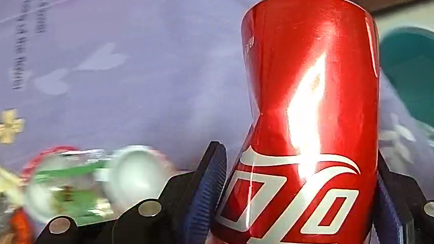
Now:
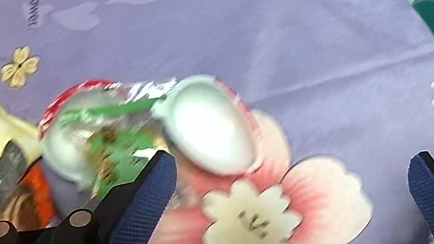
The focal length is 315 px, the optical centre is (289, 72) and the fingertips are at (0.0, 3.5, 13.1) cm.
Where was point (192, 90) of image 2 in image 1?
[132, 156]
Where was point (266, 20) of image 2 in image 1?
[208, 82]
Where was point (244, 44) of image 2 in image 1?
[185, 108]
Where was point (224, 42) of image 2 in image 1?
[169, 106]
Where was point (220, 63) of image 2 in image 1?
[162, 127]
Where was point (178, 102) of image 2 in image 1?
[120, 167]
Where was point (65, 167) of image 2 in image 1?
[40, 213]
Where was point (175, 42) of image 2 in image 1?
[128, 107]
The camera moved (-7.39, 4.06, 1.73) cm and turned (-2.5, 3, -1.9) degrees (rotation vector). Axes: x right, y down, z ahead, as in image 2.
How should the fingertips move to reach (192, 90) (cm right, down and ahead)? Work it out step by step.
Match in image 1: (132, 156)
Lens distortion: too large to triangulate
Depth: about 19.3 cm
Right of the camera: about -6.1 cm
Down from the camera: about 1.1 cm
Offset = (right, down, depth) - fingertips = (-6.1, 1.1, 19.3) - (0.0, 3.5, 13.1) = (-6.1, -2.4, 6.2) cm
Between the fingers? no
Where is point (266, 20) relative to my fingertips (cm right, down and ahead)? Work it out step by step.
Match in image 1: (208, 82)
Lens distortion: small
Corrected for the turn = (208, 82) rotated by (2.5, -3, 1.9) degrees = (190, 65)
Disparity in x = 190 - 266 = -76 px
Pixels from centre = 190 - 289 = -99 px
Depth = (focal length * move right - pixels from centre * move ahead) / disparity = (315 * (-7.39) - (-99) * 1.73) / (-76) = (-2327.85 - (-171.27)) / (-76) = -2156.58 / (-76) = 28.4 cm
Right of the camera = (x - centre x) * depth / focal length = (266 - 289) * 28.4 / 315 = -2.1 cm
Down from the camera = (y - centre y) * depth / focal length = (20 - 72) * 28.4 / 315 = -4.7 cm
Offset = (right, down, depth) - fingertips = (-2.1, -4.7, 28.4) - (0.0, 3.5, 13.1) = (-2.1, -8.2, 15.3) cm
Between the fingers? no
